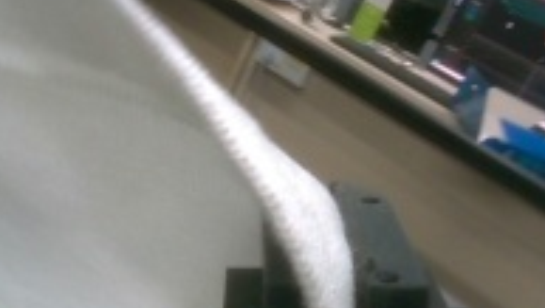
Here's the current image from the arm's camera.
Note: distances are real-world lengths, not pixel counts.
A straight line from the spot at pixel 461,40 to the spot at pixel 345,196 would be 2.69 m long.
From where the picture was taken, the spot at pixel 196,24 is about 1.85 m away.
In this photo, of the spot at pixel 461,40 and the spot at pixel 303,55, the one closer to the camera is the spot at pixel 303,55.
